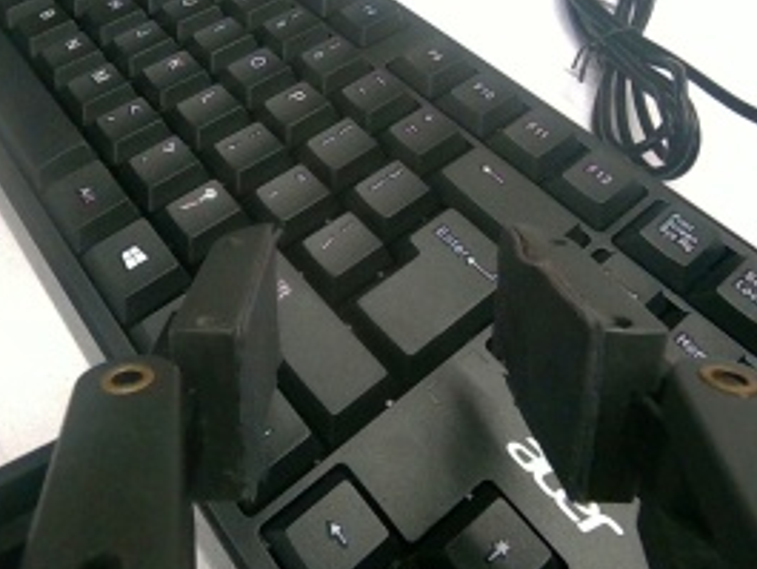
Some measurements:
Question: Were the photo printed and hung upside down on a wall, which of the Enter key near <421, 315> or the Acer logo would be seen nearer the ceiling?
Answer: the Acer logo

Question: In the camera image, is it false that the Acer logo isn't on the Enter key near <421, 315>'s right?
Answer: yes

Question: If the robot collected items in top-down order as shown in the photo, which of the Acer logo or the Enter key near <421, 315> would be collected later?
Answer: the Acer logo

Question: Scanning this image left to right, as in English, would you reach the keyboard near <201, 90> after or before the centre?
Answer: before

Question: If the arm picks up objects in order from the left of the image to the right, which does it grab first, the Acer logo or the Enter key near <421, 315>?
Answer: the Enter key

